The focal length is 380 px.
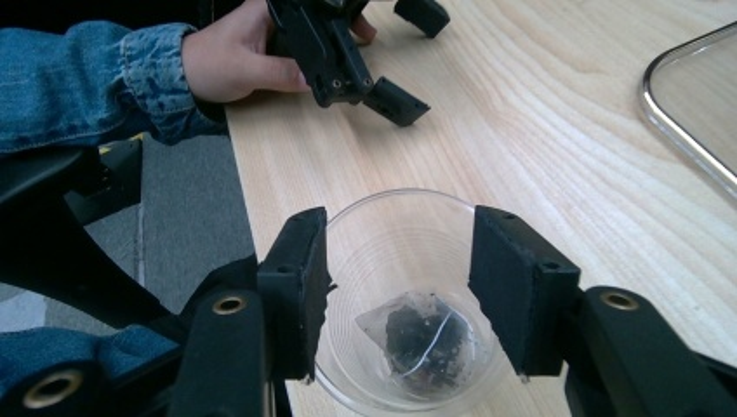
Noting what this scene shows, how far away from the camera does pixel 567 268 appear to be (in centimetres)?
7.1

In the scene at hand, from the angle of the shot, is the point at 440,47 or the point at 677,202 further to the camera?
the point at 440,47

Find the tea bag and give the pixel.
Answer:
[418,334]

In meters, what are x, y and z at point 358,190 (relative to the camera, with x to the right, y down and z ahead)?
(-0.006, -0.012, 0.246)

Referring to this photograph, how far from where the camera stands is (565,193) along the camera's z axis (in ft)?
0.697

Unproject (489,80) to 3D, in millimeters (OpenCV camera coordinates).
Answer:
(86, -91, 268)

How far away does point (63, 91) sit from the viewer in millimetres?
272

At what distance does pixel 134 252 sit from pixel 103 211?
0.226 m

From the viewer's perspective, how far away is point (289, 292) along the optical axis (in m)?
0.070

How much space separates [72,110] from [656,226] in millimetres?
386

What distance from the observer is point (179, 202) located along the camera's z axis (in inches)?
46.72

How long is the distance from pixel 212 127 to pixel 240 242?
78.9 cm

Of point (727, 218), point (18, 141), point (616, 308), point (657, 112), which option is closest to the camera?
point (616, 308)

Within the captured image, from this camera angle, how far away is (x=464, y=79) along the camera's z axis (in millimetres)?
276

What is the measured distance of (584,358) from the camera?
2.59 inches

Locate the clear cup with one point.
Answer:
[409,294]

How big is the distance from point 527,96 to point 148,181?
4.344 ft

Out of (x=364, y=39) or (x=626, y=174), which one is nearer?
(x=626, y=174)

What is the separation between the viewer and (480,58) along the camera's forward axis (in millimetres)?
282
